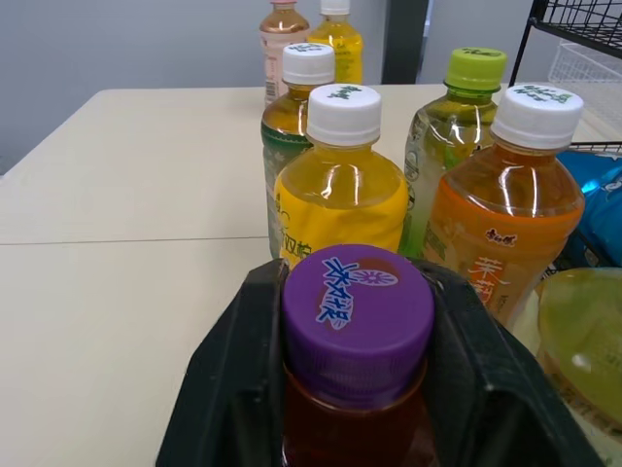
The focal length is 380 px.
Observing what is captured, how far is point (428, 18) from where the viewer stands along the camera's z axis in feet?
2.298

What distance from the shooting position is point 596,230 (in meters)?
0.228

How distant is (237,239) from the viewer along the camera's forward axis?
32.2 cm

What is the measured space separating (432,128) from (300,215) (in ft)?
0.358

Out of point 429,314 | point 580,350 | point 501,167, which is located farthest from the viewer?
point 501,167

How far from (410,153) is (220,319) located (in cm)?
20.1

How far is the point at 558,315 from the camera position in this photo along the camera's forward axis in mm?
113

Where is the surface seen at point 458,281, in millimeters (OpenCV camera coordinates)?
(29, 10, 77)

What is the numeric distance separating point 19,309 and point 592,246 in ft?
1.241

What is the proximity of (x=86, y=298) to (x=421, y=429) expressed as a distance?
26.7cm

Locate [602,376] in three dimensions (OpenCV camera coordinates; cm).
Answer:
(7.4, 3.6, 9.7)

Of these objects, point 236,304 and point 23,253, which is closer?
point 236,304

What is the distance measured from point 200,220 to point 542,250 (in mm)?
270

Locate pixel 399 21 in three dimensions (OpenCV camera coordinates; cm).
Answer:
(16.3, -39.4, 70.5)

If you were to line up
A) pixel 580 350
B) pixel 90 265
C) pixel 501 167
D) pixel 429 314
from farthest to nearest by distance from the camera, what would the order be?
pixel 90 265
pixel 501 167
pixel 580 350
pixel 429 314

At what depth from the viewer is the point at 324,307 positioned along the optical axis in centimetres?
7.1

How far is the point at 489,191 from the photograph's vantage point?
159mm

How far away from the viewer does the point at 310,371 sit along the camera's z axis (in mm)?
68

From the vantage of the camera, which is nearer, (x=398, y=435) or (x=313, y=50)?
(x=398, y=435)

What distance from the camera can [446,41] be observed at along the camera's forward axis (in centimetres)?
73.3

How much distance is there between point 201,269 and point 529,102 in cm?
23.8

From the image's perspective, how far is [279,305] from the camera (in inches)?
2.80

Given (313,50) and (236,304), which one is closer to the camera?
(236,304)
